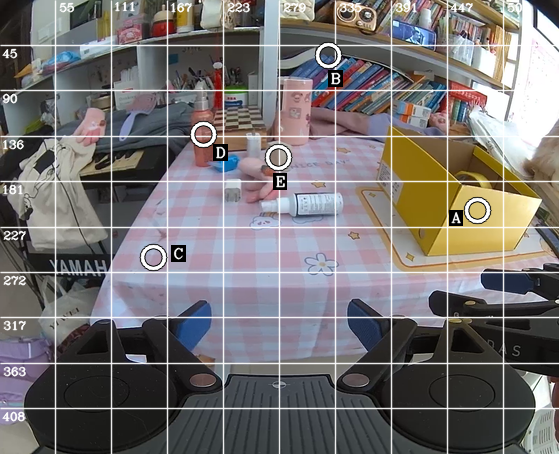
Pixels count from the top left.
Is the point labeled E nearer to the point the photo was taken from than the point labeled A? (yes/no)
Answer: No
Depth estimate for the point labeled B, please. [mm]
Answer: 771 mm
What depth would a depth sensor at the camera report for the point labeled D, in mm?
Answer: 445 mm
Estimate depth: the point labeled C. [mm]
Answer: 299 mm
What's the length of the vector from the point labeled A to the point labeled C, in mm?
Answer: 425 mm
